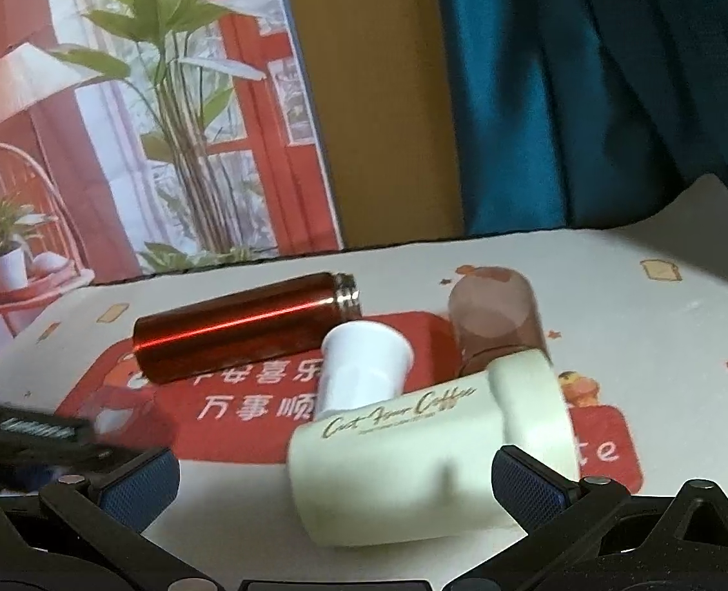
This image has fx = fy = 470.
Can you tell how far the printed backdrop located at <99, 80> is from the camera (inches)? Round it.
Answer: Approximately 27 inches
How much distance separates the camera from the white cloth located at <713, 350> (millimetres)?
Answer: Approximately 323 millimetres
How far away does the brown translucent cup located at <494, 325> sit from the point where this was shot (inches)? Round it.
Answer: Approximately 12 inches
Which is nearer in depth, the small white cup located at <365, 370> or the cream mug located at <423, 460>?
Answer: The cream mug
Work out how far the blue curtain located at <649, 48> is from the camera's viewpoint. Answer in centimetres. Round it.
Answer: Approximately 34 centimetres
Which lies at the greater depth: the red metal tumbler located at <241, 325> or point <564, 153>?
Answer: Point <564, 153>
